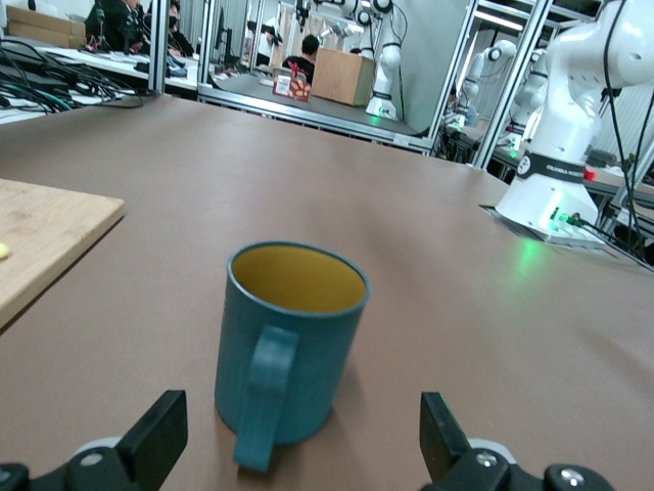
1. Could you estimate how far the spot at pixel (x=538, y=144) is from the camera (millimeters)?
~763 mm
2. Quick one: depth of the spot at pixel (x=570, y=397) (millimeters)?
~333 mm
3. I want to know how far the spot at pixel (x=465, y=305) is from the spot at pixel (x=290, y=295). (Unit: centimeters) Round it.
~26 cm
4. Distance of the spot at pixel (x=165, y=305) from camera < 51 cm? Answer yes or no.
Yes
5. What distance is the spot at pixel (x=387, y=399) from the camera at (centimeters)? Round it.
~28 cm
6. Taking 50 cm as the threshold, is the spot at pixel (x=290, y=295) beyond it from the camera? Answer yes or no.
No
